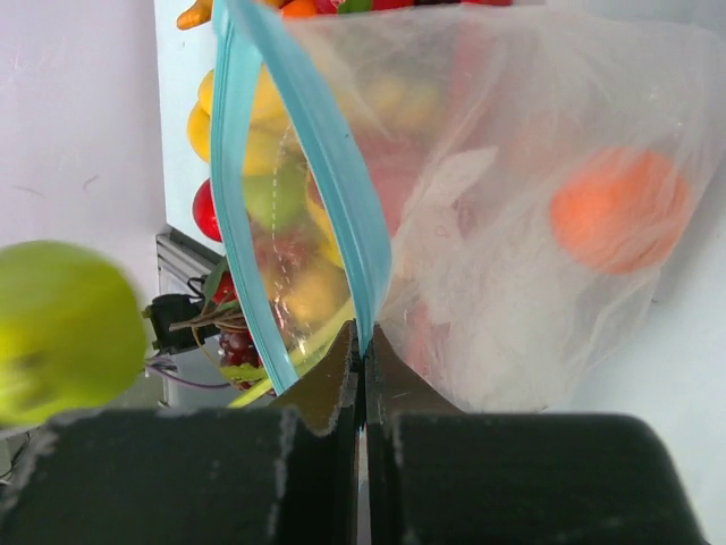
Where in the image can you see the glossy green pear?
(64, 329)

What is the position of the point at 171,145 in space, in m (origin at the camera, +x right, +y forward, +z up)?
(-0.360, 0.848, 0.239)

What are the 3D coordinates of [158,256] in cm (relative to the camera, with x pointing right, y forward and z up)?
(-45.8, 100.5, 3.6)

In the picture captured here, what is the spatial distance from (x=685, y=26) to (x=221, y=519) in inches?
14.78

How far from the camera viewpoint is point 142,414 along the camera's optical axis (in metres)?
0.037

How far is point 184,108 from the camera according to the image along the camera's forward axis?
2.570 feet

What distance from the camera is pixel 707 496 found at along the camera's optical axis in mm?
328

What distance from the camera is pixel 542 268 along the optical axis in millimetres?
317

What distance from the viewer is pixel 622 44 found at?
299mm

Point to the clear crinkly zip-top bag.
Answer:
(477, 125)

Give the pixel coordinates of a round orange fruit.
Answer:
(618, 210)

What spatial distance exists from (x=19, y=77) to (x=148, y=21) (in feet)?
0.808

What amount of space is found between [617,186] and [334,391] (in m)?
0.281

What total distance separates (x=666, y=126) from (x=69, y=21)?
0.899 metres

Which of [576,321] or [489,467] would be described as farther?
[576,321]

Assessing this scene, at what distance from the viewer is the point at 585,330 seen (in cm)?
34.5

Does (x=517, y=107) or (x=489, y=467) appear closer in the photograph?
(x=489, y=467)

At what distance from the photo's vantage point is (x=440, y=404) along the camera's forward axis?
8.3cm

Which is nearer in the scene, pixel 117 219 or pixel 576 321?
pixel 576 321

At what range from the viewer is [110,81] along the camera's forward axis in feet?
2.719
